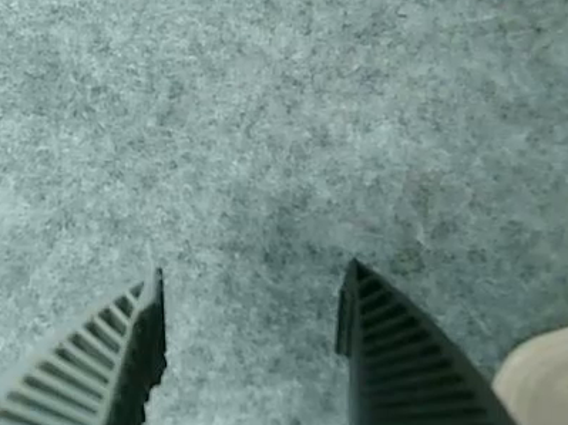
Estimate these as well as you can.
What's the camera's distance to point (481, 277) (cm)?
16.9
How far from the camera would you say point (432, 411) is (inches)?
4.0
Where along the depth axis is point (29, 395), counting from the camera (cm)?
8.7
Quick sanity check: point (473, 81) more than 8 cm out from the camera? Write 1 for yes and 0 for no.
1
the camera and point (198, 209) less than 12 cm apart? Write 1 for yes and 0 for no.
0
